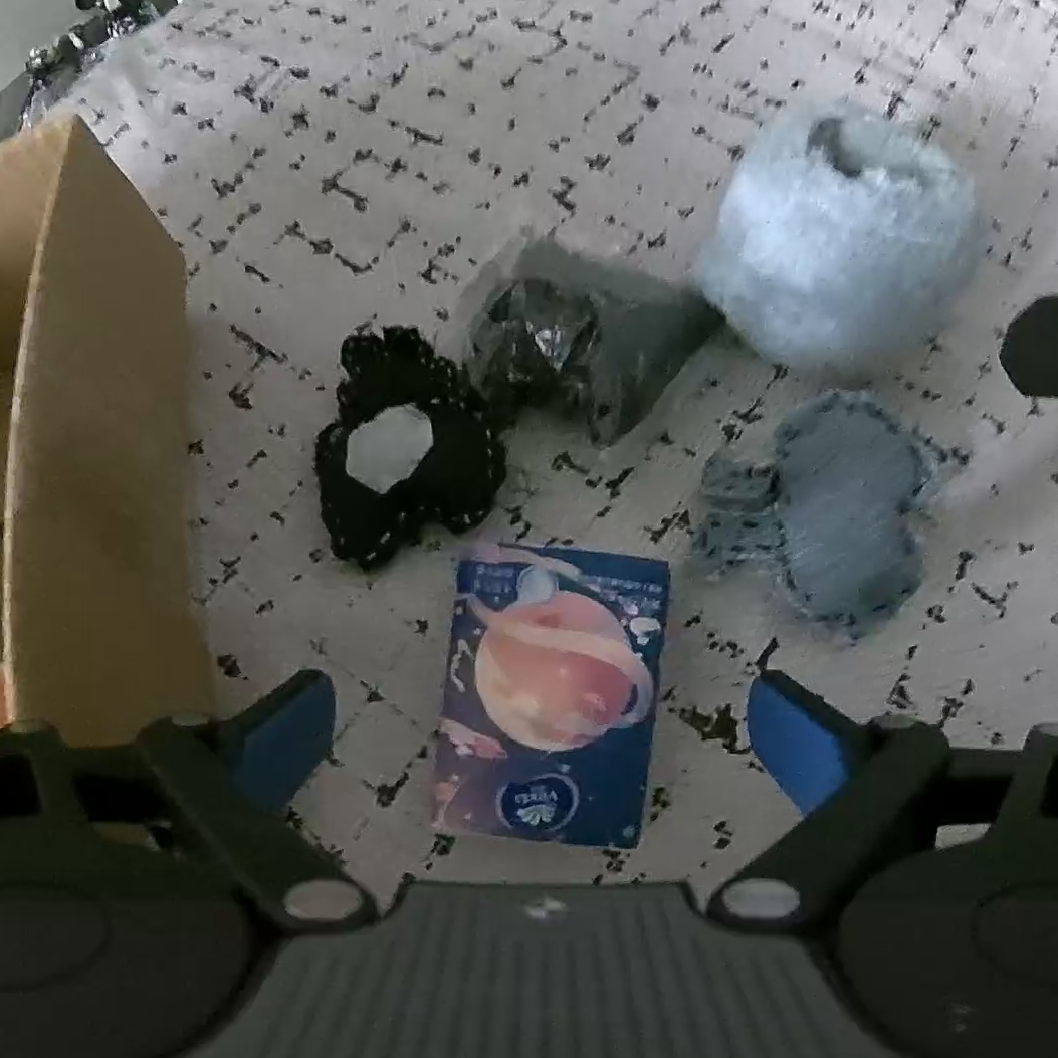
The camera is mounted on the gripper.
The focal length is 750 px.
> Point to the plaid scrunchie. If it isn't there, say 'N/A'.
N/A
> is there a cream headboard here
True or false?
false
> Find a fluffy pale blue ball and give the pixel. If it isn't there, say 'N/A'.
(847, 249)
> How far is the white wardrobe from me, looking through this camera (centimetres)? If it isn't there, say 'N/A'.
N/A
